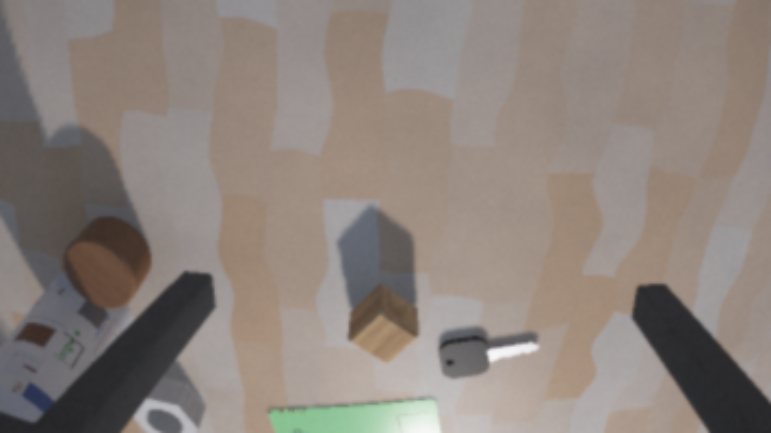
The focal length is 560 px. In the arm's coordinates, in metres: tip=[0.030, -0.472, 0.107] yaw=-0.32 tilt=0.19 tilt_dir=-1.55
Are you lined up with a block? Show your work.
Block: at (384, 323)
Going straight down, the gripper lands at: (411, 158)
Error right in the picture: about -0.011 m
Error up in the picture: about -0.063 m
Picture right, in the arm's axes = (cos(yaw), sin(yaw)) = (cos(-0.32), sin(-0.32)) = (0.949, -0.315)
Picture up, in the arm's axes = (-sin(yaw), cos(yaw)) = (0.315, 0.949)
Move = error right * picture right + error up * picture up = -0.011 * (0.949, -0.315) + (-0.063) * (0.315, 0.949) = (-0.030, -0.056) m
New position = tip + move = (0.030, -0.472) + (-0.030, -0.056) = (0.000, -0.528) m
Distance to move = sqrt((-0.030)^2 + (-0.056)^2) = 0.064 m
Lined up (within 0.02 m)? 0.064 >= 0.02, so no
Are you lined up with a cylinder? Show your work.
Cylinder: at (107, 263)
Going straight down, the gripper lands at: (411, 158)
Error right in the picture: about -0.122 m
Error up in the picture: about -0.037 m
Picture right, in the arm's axes = (cos(yaw), sin(yaw)) = (cos(-0.32), sin(-0.32)) = (0.949, -0.315)
Picture up, in the arm's axes = (-sin(yaw), cos(yaw)) = (0.315, 0.949)
Move = error right * picture right + error up * picture up = -0.122 * (0.949, -0.315) + (-0.037) * (0.315, 0.949) = (-0.127, 0.003) m
New position = tip + move = (0.030, -0.472) + (-0.127, 0.003) = (-0.097, -0.469) m
Distance to move = sqrt((-0.127)^2 + 0.003^2) = 0.127 m
Lined up (within 0.02 m)? 0.127 >= 0.02, so no
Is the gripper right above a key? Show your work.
Key: at (475, 356)
Going straight down, the gripper lands at: (411, 158)
Error right in the picture: about 0.030 m
Error up in the picture: about -0.097 m
Picture right, in the arm's axes = (cos(yaw), sin(yaw)) = (cos(-0.32), sin(-0.32)) = (0.949, -0.315)
Picture up, in the arm's axes = (-sin(yaw), cos(yaw)) = (0.315, 0.949)
Move = error right * picture right + error up * picture up = 0.030 * (0.949, -0.315) + (-0.097) * (0.315, 0.949) = (-0.002, -0.102) m
New position = tip + move = (0.030, -0.472) + (-0.002, -0.102) = (0.028, -0.574) m
Distance to move = sqrt((-0.002)^2 + (-0.102)^2) = 0.102 m
Lined up (within 0.02 m)? 0.102 >= 0.02, so no
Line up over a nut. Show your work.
Nut: at (178, 403)
Going straight down, the gripper lands at: (411, 158)
Error right in the picture: about -0.112 m
Error up in the picture: about -0.123 m
Picture right, in the arm's axes = (cos(yaw), sin(yaw)) = (cos(-0.32), sin(-0.32)) = (0.949, -0.315)
Picture up, in the arm's axes = (-sin(yaw), cos(yaw)) = (0.315, 0.949)
Move = error right * picture right + error up * picture up = -0.112 * (0.949, -0.315) + (-0.123) * (0.315, 0.949) = (-0.145, -0.081) m
New position = tip + move = (0.030, -0.472) + (-0.145, -0.081) = (-0.115, -0.553) m
Distance to move = sqrt((-0.145)^2 + (-0.081)^2) = 0.166 m
Lined up before the move (within 0.02 m)? 0.166 >= 0.02, so no
